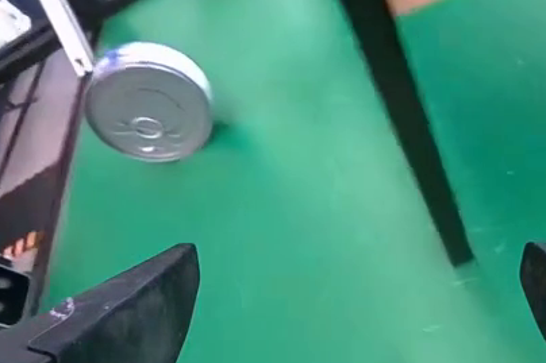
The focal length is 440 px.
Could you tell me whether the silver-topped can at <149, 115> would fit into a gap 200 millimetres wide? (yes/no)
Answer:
yes
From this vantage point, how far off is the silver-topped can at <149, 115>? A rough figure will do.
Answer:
311 millimetres
